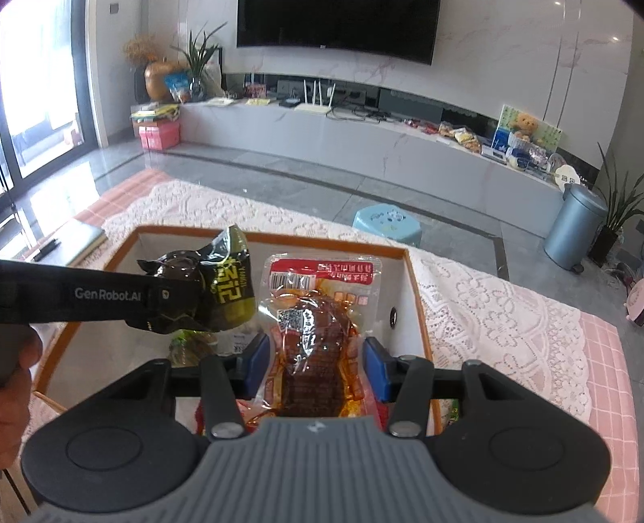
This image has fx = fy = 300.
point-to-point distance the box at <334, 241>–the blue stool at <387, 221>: 30.4 inches
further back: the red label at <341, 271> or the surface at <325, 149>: the surface at <325, 149>
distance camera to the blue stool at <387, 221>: 40.1 inches
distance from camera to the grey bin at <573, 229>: 42.8 inches
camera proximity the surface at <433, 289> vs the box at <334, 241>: the box at <334, 241>
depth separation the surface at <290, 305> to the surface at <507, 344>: 7.8 inches
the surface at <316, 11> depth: 48.8 inches
